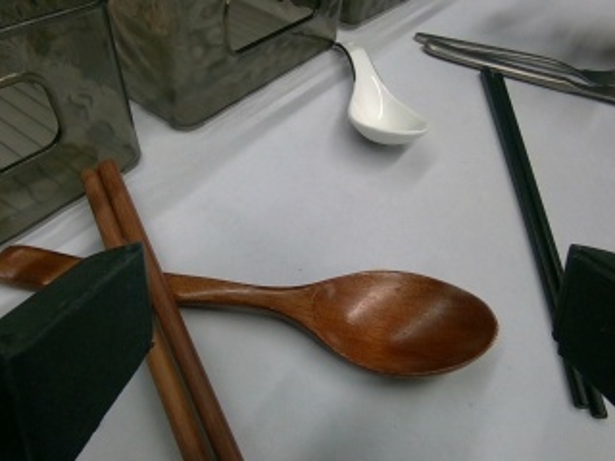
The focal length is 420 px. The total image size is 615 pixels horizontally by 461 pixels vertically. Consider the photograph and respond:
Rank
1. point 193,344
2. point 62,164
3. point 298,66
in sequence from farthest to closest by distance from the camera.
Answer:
point 298,66, point 62,164, point 193,344

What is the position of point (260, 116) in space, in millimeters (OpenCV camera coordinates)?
(-27, -66, 243)

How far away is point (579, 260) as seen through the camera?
0.255 ft

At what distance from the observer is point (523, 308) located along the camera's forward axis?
6.95 inches

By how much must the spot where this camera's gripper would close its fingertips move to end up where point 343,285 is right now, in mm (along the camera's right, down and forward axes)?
(2, 14, 47)

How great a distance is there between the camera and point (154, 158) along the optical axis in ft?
0.692

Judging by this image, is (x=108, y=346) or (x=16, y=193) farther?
(x=16, y=193)

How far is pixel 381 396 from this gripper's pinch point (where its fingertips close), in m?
0.063

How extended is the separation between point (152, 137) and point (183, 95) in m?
0.029

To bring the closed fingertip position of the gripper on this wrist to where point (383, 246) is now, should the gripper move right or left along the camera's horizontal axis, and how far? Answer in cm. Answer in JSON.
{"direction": "right", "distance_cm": 2.3}

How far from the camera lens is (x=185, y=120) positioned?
0.221 meters

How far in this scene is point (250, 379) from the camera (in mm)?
146

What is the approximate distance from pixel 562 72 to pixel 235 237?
0.292 m

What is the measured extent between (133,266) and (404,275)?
11.3cm

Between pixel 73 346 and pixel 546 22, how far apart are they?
45.8cm

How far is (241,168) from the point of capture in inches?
8.38

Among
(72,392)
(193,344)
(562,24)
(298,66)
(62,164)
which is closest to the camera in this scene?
(72,392)

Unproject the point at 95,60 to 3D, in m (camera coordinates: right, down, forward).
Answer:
(-0.080, -0.064, 0.158)

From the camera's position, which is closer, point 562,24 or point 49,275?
point 49,275

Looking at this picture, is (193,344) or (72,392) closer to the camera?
(72,392)

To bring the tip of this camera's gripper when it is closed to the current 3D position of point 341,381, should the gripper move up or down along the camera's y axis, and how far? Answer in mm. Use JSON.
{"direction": "down", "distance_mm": 46}

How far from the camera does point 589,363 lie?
0.253 ft

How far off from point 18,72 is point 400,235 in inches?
6.28

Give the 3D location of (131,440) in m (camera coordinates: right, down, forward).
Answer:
(-0.055, 0.065, 0.130)

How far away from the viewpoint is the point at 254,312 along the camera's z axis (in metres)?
0.163

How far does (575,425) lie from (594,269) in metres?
0.105

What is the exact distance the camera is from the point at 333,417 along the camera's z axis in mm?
140
